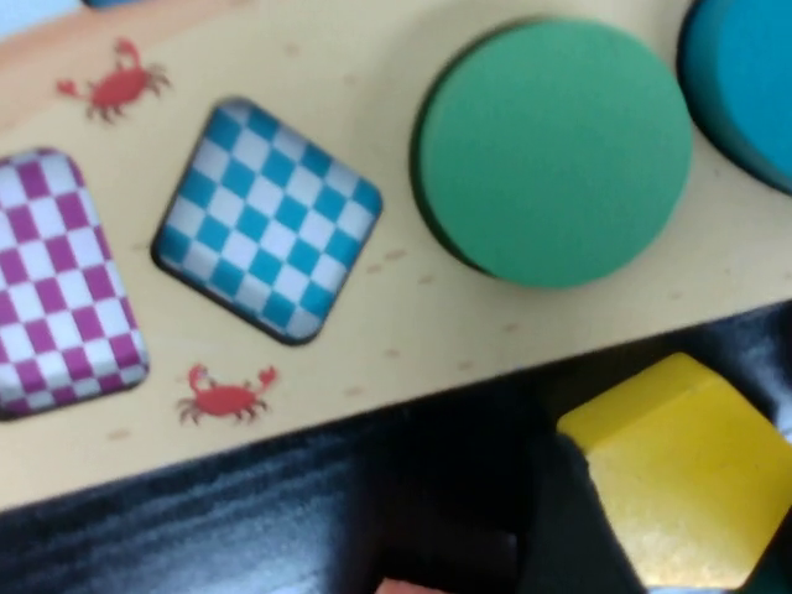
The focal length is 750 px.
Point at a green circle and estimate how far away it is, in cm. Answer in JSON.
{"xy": [553, 133], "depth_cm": 10.3}
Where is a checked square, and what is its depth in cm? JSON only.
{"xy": [267, 225], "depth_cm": 10.9}
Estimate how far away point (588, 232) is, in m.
0.106
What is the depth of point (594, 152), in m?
0.104
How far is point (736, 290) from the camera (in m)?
0.116
